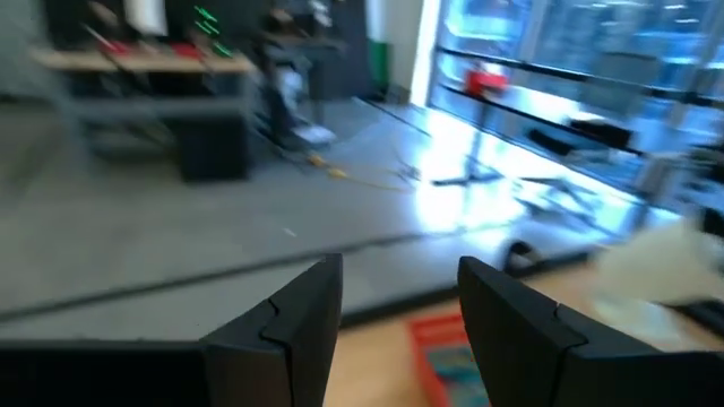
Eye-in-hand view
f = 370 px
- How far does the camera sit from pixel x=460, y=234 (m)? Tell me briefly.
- About 2.39 meters.
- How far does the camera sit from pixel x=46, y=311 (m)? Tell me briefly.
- About 1.52 meters.
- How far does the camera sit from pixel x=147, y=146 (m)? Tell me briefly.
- About 3.08 meters.
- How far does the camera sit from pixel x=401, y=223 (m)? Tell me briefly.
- About 2.44 meters.
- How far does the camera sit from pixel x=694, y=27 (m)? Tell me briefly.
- About 2.73 meters.
